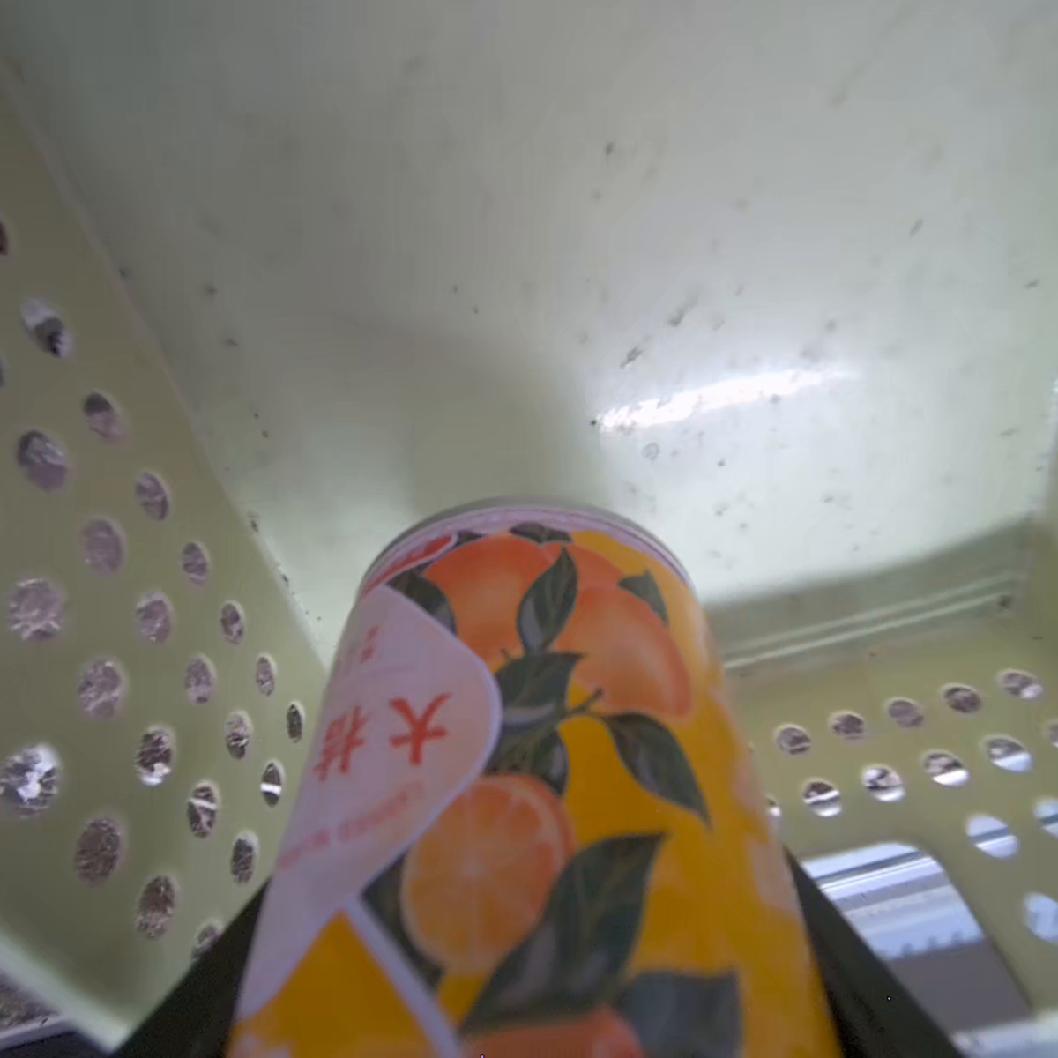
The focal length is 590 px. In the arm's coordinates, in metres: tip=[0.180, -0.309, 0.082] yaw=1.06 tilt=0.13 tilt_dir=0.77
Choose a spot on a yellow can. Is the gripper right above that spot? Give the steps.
Yellow can: at (530, 773)
Going straight down, the gripper lands at: (512, 608)
Gap right in the picture ≈ -0.003 m
Gap up in the picture ≈ 0.037 m (as if seen from straight overhead; perspective puts the point's pixel below the landing spot)
Picture right, in the arm's axes = (cos(yaw), sin(yaw)) = (cos(1.06), sin(1.06)) = (0.489, 0.872)
Picture up, in the arm's axes = (-sin(yaw), cos(yaw)) = (-0.872, 0.489)
Move = gap right * picture right + gap up * picture up = -0.003 * (0.489, 0.872) + 0.037 * (-0.872, 0.489) = (-0.034, 0.015) m
Goal = tip + move = (0.180, -0.309) + (-0.034, 0.015) = (0.146, -0.294) m
Distance to move = sqrt((-0.034)^2 + 0.015^2) = 0.037 m
Lined up (within 0.02 m)? 0.037 >= 0.02, so no
